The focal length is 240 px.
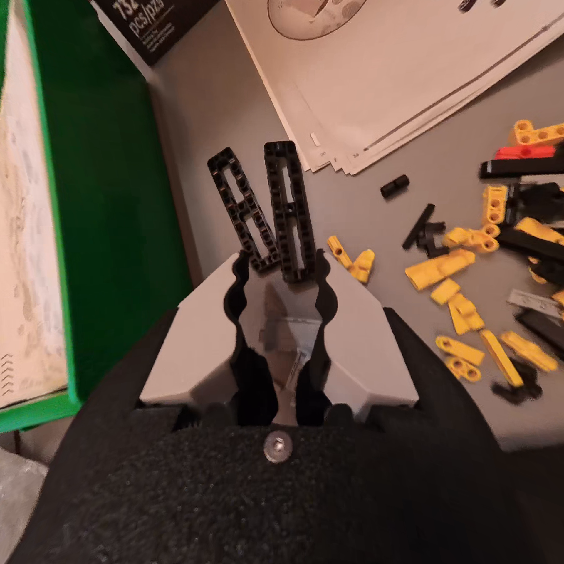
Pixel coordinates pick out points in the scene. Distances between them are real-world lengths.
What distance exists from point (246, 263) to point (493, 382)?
0.512 feet

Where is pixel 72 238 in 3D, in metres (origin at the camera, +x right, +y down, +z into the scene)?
(-0.091, -0.019, 0.103)

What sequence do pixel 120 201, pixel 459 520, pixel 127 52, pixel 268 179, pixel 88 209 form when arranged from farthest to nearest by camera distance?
1. pixel 127 52
2. pixel 268 179
3. pixel 120 201
4. pixel 88 209
5. pixel 459 520

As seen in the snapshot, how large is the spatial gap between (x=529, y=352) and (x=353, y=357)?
12.2 centimetres

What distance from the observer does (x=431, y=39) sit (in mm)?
157

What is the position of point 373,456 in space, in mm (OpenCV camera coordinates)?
(19, 36, 48)

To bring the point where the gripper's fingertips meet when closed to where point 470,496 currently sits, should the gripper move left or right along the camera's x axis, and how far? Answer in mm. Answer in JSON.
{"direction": "right", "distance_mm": 36}

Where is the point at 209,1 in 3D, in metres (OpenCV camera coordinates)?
(-0.064, -0.250, 0.210)

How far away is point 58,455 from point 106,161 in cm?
14.9

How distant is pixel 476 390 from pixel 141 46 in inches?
14.64

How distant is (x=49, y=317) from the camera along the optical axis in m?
0.136

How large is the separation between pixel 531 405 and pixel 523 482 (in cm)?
3.8

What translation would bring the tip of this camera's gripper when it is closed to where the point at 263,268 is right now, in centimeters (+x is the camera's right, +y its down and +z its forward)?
(-1.4, 0.5, 2.3)

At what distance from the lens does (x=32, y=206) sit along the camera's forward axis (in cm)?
14.6

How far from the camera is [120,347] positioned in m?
0.109

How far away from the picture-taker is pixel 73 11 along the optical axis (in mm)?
152

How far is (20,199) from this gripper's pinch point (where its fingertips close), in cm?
20.2

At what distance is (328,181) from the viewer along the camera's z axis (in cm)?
17.3

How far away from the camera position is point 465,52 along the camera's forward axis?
150 mm

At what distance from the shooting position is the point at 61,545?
38 millimetres

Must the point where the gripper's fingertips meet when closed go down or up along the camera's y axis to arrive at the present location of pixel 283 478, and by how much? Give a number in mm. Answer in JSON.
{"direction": "down", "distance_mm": 52}

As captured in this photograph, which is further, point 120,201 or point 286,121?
point 286,121

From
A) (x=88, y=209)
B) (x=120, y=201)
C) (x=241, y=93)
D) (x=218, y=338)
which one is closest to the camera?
(x=218, y=338)

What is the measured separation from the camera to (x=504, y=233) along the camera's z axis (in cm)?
13.4

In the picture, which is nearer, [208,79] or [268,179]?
[268,179]

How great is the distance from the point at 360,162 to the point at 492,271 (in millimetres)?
107

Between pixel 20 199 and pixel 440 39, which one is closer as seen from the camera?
pixel 440 39
